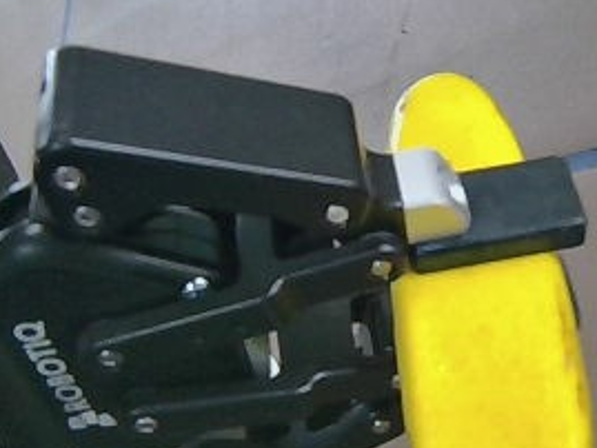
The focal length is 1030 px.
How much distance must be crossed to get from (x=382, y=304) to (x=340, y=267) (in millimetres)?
29

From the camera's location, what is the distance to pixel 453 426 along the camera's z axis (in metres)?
0.237

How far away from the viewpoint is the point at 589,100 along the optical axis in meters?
0.485

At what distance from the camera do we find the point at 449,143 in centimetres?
24.9

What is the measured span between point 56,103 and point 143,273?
0.039m

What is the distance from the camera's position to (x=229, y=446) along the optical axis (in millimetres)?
265

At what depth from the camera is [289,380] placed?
0.249 meters

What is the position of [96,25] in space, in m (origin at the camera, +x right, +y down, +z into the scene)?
(-0.178, -0.178, 0.965)

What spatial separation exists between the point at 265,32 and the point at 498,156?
50.4cm

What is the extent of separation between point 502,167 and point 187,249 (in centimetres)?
7.8

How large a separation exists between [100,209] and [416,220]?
2.58 inches

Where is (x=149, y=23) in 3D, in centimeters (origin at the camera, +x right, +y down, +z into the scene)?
(-12.1, -16.6, 88.1)

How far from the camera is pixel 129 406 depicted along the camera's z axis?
0.244 meters

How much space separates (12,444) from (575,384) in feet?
0.421

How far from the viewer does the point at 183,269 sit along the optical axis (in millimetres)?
221

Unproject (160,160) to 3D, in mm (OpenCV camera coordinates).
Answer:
(-26, -12, 208)

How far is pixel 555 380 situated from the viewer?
0.761 feet

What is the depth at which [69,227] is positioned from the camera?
0.714 ft
